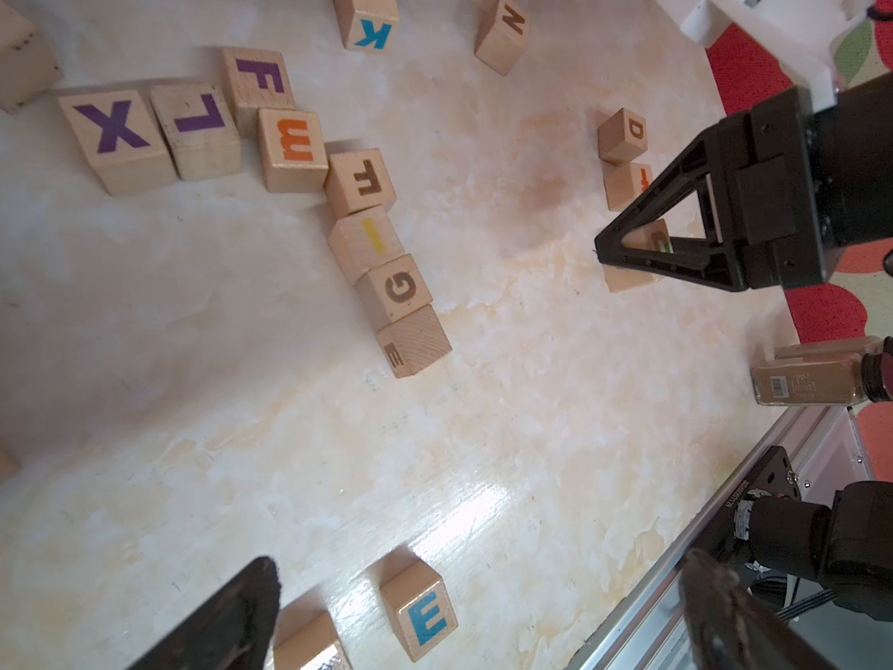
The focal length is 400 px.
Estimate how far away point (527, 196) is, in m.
0.318
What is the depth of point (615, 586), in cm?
31.4
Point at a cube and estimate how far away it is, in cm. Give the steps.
Pixel: (190, 107)
Opposite edges: (167, 140), (230, 116)
Size in pixels = √((230 − 167)² + (140 − 116)²) = 67 px
True size ≈ 3.0 cm
Depth = focal length × true size ÷ size in pixels = 400 × 3.0 ÷ 67 = 17.9 cm
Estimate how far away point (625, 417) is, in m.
0.341
